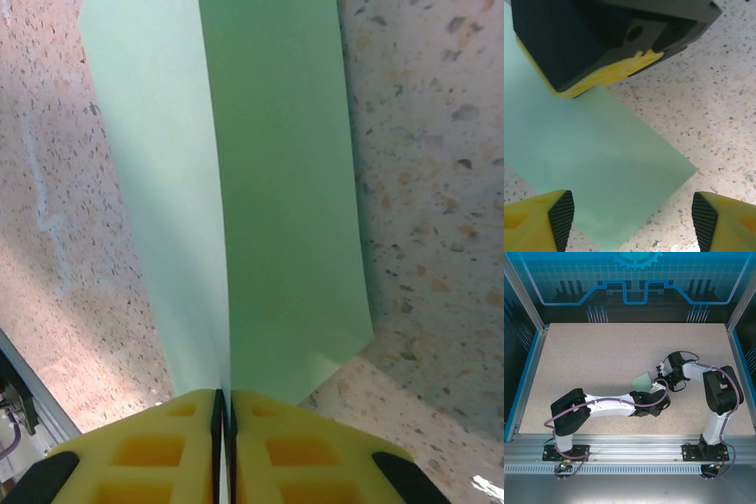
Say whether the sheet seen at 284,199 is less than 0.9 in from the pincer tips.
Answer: no
